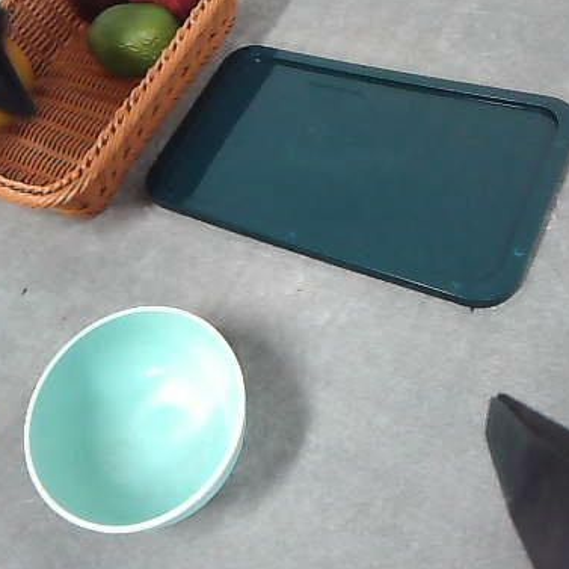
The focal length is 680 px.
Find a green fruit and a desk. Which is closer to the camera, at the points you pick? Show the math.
Green fruit: at (132, 38), depth ≈ 51.4 cm
Desk: at (467, 394), depth ≈ 37.0 cm
Depths: 37.0 < 51.4
Answer: desk
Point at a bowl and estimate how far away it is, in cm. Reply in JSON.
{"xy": [136, 417], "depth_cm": 40.5}
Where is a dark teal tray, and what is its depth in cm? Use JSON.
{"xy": [369, 169], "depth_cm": 46.2}
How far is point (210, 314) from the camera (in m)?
0.437
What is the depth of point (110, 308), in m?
0.458
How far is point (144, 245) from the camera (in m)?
0.479
